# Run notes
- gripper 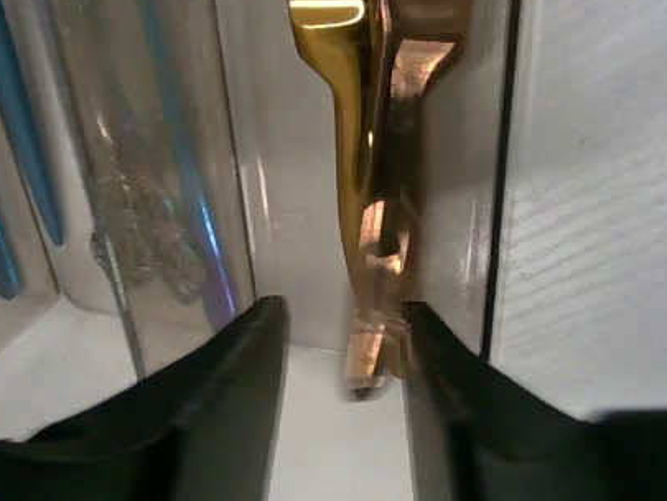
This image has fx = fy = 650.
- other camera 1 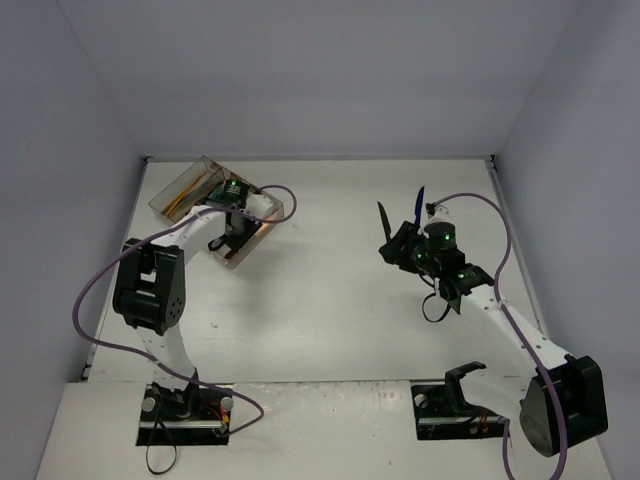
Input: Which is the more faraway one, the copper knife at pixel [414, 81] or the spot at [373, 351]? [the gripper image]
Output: the spot at [373, 351]
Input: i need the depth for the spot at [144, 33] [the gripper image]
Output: ~17.0 cm
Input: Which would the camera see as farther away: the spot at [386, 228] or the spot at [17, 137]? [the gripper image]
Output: the spot at [17, 137]
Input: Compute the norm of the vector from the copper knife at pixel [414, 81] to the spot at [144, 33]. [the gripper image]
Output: ~7.7 cm
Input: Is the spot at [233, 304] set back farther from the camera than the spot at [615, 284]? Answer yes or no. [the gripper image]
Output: yes
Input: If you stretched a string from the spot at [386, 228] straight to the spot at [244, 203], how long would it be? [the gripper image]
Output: ~4.9 cm
